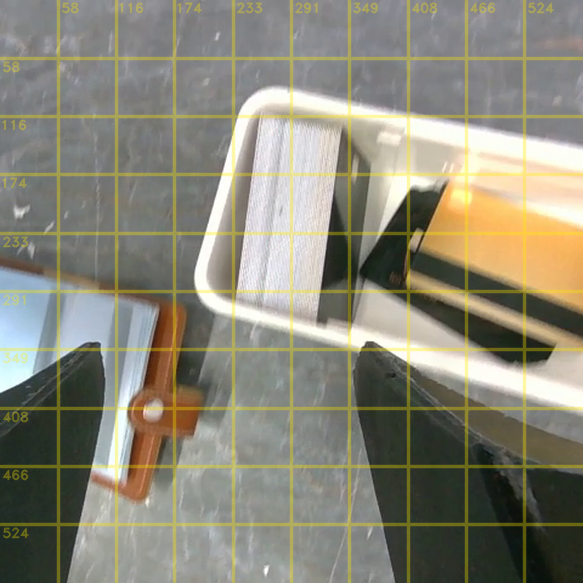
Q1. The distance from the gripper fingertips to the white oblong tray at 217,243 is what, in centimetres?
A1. Roughly 8.8 cm.

